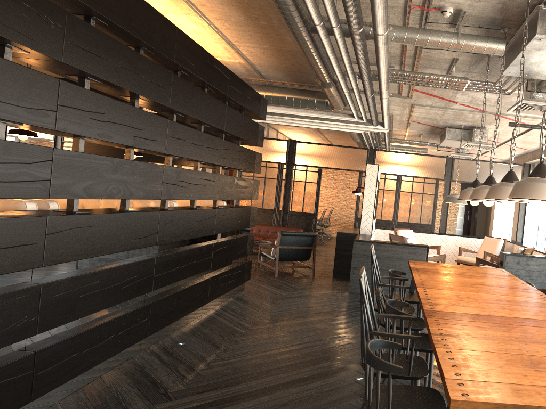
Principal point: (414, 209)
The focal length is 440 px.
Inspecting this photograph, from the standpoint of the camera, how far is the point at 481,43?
3791 millimetres

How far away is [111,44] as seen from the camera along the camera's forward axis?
2.89 metres

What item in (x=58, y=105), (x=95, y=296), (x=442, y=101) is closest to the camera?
(x=58, y=105)

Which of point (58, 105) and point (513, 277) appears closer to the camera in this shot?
point (58, 105)

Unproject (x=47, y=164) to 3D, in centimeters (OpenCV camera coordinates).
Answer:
(-203, -25, 246)

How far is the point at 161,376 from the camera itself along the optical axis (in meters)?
3.32

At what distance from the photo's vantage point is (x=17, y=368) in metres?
2.39

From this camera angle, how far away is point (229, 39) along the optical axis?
195 inches

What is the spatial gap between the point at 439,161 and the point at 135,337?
27.6 ft

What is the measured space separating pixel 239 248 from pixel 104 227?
2.86 m

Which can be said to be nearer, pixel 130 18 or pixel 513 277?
pixel 130 18

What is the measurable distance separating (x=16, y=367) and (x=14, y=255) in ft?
2.05

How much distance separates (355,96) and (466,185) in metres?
13.4

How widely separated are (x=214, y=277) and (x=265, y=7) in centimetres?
295

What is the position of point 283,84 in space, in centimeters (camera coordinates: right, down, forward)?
(-200, -190, 680)

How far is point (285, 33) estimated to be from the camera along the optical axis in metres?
4.60

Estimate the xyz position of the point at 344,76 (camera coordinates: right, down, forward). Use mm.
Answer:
(-759, -1434, 4812)

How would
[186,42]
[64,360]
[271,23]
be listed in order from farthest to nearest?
[271,23] → [186,42] → [64,360]

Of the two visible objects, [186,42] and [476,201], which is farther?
[476,201]

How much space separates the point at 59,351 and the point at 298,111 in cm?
496

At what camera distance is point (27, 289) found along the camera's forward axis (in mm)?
2410

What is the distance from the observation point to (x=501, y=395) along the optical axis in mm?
1650

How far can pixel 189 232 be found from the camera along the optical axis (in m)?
4.32
